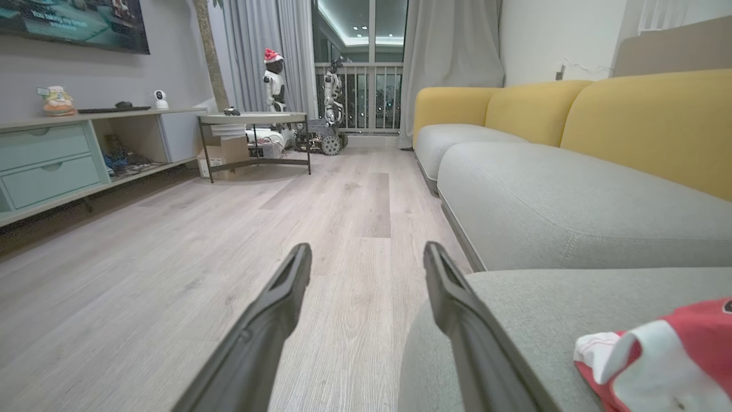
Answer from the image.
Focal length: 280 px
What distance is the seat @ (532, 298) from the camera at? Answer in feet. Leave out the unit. 1.0
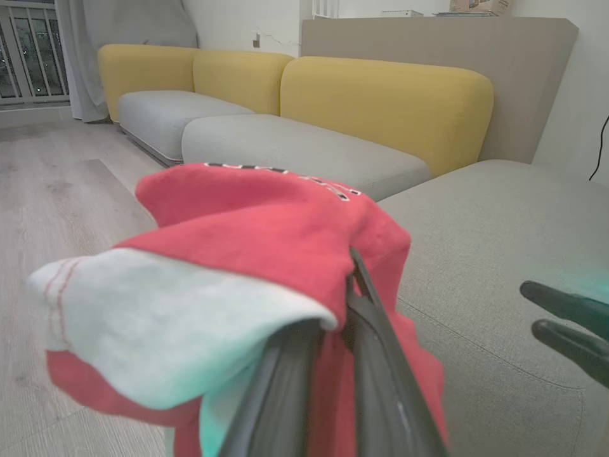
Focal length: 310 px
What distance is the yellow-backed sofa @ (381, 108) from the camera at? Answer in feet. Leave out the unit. 4.5
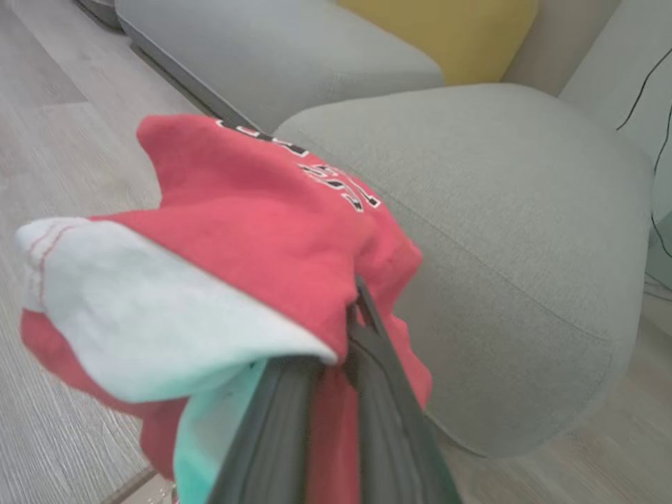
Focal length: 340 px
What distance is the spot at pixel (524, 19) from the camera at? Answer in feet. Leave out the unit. 3.4
